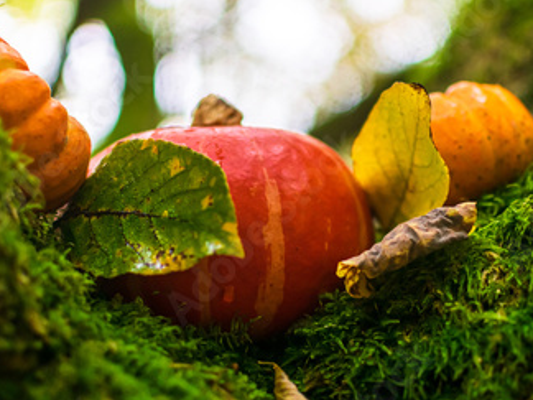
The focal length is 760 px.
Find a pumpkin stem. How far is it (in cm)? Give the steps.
Location: (216, 112)
Endpoints: (194, 111), (242, 116)
Size in pixels = √((242 - 194)² + (116 - 111)²) = 48 px
Actual size ≈ 2.8 cm
Distance from the camera = focal length × actual size / size in pixels = 760 × 2.8 / 48 = 44.3 cm
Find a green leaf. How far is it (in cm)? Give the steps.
Location: (150, 211)
Endpoints: (60, 227), (231, 196)
Size in pixels = √((231 - 60)² + (227 - 196)²) = 174 px
Actual size ≈ 7.7 cm
Distance from the camera = focal length × actual size / size in pixels = 760 × 7.7 / 174 = 33.6 cm
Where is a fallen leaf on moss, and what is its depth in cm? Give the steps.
Location: (400, 157)
Endpoints: (397, 83), (403, 221)
Size in pixels = √((403 - 397)² + (221 - 83)²) = 138 px
Actual size ≈ 7.3 cm
Distance from the camera = focal length × actual size / size in pixels = 760 × 7.3 / 138 = 40.2 cm
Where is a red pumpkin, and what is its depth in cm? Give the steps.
Location: (272, 232)
Endpoints: (180, 321), (334, 153)
Size in pixels = √((334 - 180)² + (321 - 153)²) = 228 px
Actual size ≈ 11.5 cm
Distance from the camera = focal length × actual size / size in pixels = 760 × 11.5 / 228 = 38.3 cm
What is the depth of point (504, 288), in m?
0.34
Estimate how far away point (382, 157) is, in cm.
41.1
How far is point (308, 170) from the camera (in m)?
0.40
